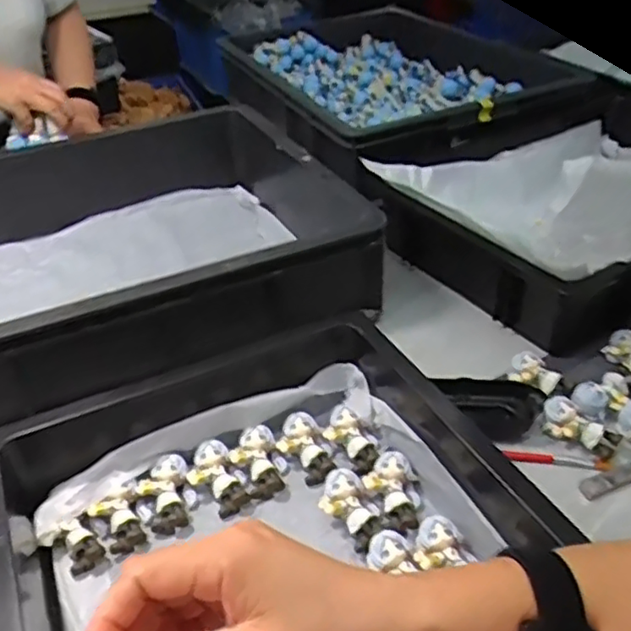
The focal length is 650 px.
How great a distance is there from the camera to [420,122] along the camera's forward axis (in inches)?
31.66

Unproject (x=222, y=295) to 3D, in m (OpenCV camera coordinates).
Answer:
(-0.080, -0.017, 0.559)

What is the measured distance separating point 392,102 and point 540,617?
0.76 m

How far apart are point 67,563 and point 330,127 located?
552mm

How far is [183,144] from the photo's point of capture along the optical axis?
0.82 meters

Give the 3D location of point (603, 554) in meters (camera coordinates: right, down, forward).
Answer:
(0.129, 0.107, 0.289)

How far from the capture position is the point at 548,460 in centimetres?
50.0

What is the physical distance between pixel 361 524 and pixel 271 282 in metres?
0.22

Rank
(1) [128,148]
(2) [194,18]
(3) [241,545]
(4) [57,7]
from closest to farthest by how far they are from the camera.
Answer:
(3) [241,545], (1) [128,148], (4) [57,7], (2) [194,18]

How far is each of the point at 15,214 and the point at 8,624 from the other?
1.812ft

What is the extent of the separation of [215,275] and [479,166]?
12.71 inches

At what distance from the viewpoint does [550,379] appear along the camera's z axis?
0.54 metres

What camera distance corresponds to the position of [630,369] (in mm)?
534

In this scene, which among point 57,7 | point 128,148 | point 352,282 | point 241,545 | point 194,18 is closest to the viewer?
point 241,545

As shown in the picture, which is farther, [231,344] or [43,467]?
[231,344]

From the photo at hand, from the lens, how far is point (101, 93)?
1752 mm

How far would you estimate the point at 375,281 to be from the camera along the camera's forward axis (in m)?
0.61

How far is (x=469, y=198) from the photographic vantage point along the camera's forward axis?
2.350ft

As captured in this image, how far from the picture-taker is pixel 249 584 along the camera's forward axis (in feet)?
0.81

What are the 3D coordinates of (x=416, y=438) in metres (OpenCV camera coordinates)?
(0.075, 0.091, 0.478)

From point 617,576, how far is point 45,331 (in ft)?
1.39

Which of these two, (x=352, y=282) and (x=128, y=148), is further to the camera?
(x=128, y=148)

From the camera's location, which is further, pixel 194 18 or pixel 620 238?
pixel 194 18
